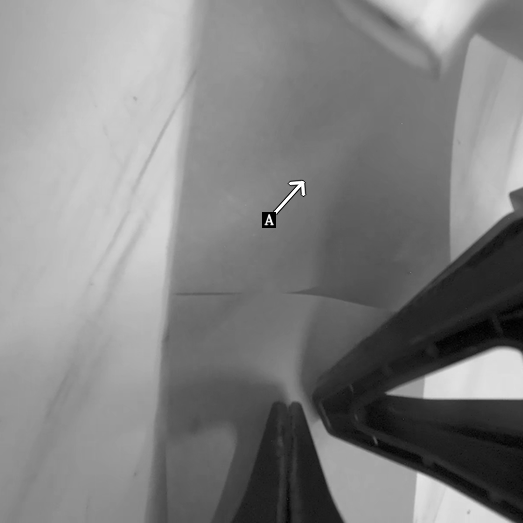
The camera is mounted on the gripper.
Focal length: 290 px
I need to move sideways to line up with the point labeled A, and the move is 7 mm to the right.
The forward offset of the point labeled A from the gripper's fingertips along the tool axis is 37 mm.
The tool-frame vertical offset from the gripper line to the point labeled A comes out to 64 mm up.
